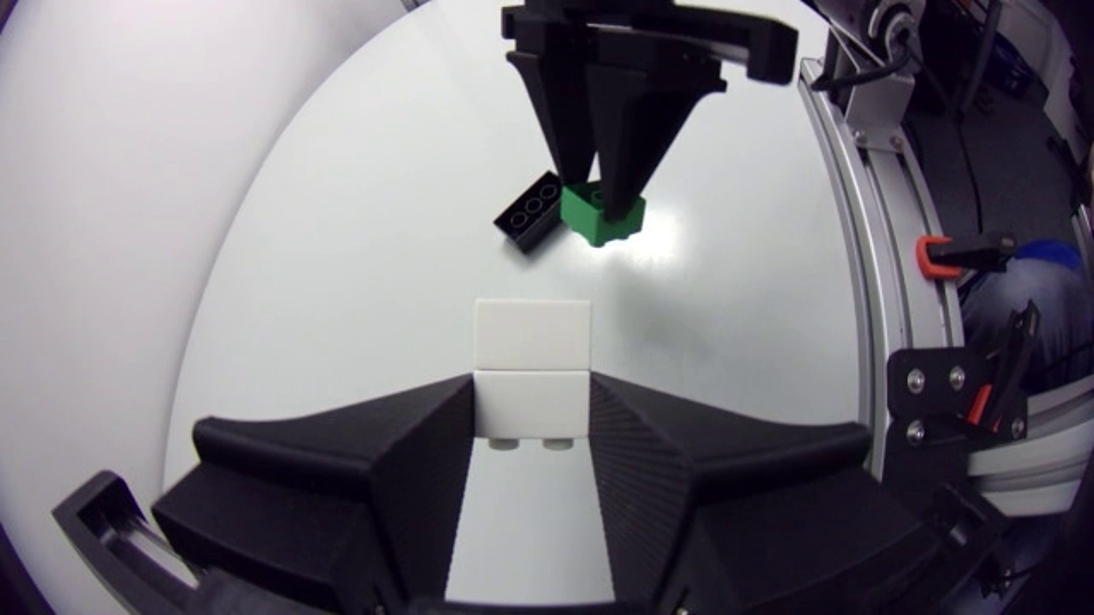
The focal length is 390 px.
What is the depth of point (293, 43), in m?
0.642
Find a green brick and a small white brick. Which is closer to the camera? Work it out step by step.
Green brick: pixel (583, 207), depth ≈ 18.2 cm
Small white brick: pixel (530, 402), depth ≈ 10.2 cm
Depths: 10.2 < 18.2
Answer: small white brick
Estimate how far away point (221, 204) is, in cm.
55.5
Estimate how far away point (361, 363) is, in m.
0.317
